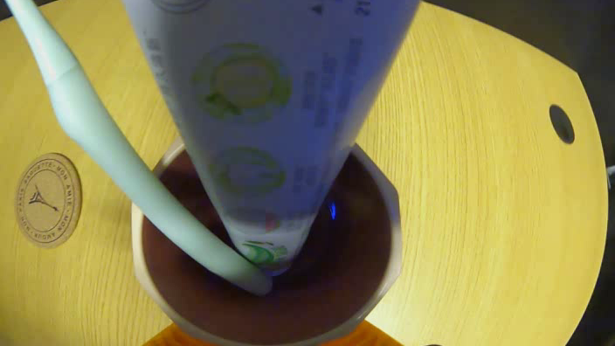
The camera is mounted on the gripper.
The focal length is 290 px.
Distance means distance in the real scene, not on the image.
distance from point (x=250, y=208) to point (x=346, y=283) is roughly 2.0 in
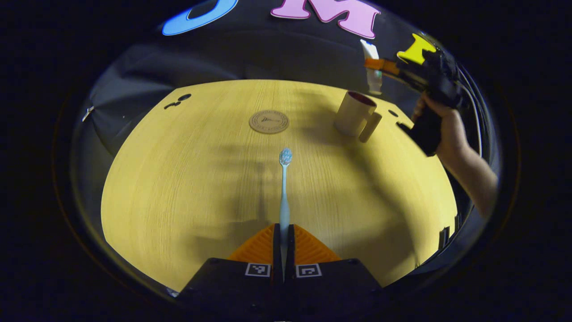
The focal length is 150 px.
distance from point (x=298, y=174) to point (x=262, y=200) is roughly 3.0 in
